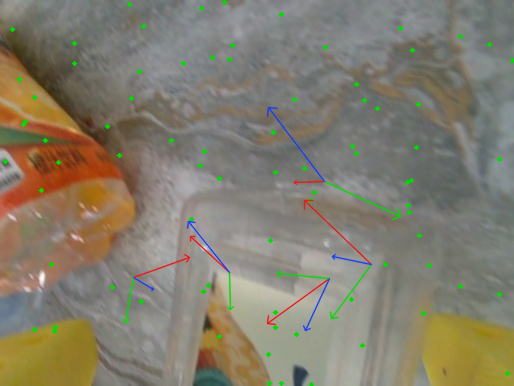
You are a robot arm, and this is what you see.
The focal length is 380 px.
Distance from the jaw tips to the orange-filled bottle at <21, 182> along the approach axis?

Roughly 33 mm.

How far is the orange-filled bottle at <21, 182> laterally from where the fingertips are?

70 mm left.

